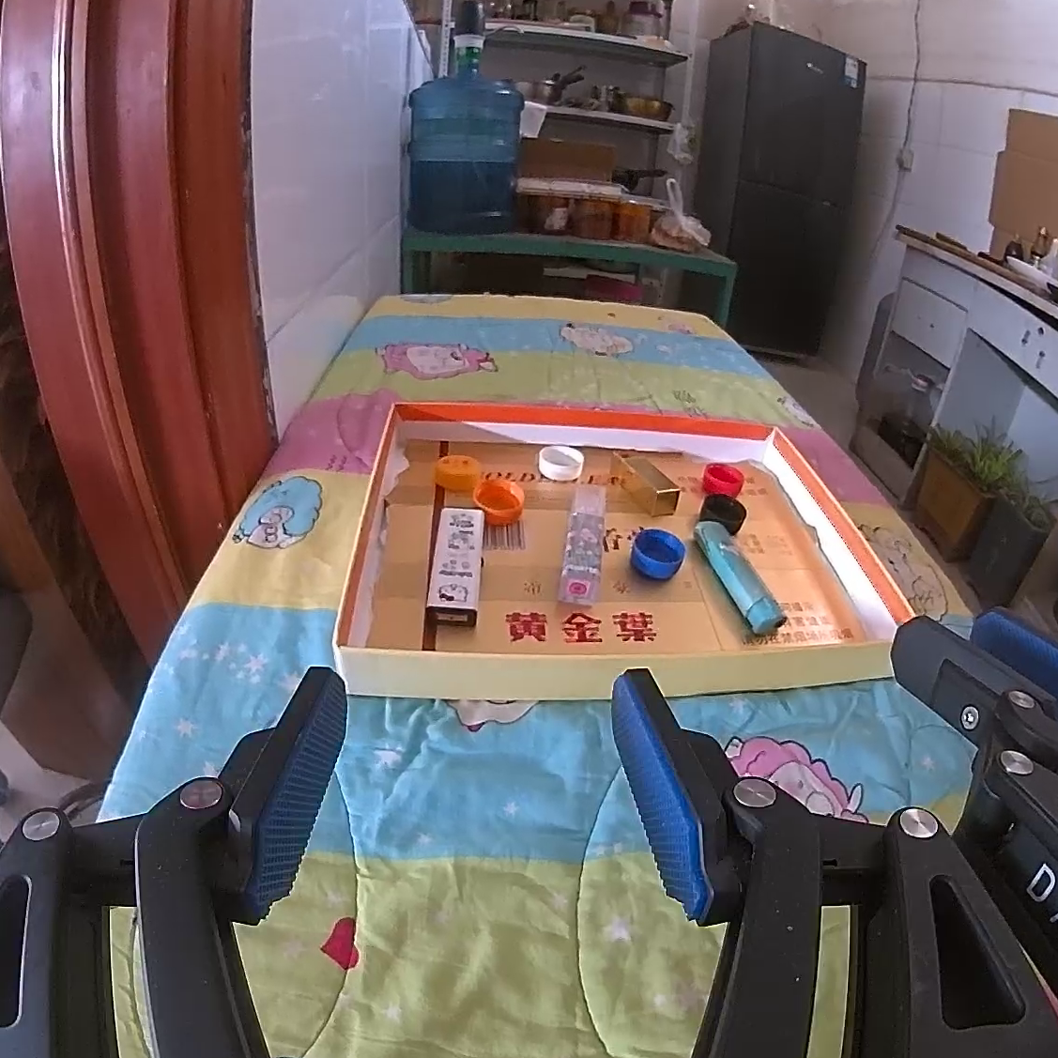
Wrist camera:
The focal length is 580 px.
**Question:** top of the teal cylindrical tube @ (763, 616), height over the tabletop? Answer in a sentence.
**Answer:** Its top is 0.017 m up.

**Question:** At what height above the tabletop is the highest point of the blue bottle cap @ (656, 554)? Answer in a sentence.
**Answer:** Its top is 0.017 m up.

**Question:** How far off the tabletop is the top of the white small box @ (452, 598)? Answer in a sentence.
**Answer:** Its top is 0.017 m up.

